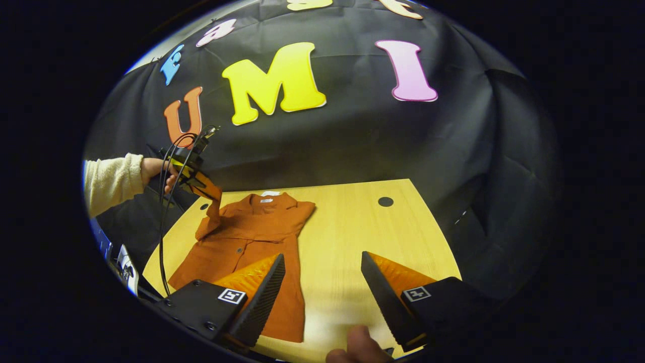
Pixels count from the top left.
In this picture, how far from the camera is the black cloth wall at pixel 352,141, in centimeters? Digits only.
53.6
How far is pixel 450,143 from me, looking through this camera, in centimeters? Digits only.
46.2
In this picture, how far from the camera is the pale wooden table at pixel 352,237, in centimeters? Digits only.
43.0
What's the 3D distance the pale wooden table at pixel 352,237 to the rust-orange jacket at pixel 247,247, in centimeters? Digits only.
32.1
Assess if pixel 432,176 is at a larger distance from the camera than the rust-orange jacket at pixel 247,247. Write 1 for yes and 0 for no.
1
